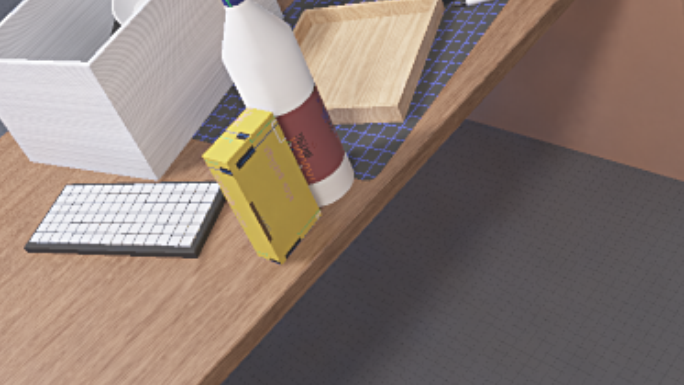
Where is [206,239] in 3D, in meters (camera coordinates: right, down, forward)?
(-0.178, 0.061, 1.131)

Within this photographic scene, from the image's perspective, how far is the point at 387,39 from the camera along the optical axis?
1326 millimetres

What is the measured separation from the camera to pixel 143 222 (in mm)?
1177

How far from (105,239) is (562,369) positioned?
0.871 m

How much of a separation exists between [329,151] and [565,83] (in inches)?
36.64

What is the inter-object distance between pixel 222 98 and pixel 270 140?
395 mm

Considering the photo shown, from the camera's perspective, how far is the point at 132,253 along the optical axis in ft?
3.778

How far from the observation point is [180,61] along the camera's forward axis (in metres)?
1.271

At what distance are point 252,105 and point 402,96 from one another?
25.1 cm

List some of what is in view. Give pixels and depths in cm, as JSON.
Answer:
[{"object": "keyboard", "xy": [131, 219], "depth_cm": 119.0}]

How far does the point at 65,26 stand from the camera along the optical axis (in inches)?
56.32

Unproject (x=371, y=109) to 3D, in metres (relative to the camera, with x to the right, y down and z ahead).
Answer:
(0.039, -0.114, 1.179)

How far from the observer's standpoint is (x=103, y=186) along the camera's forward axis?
1270 mm

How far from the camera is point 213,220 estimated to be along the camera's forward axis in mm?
1148

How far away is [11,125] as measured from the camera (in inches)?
53.17
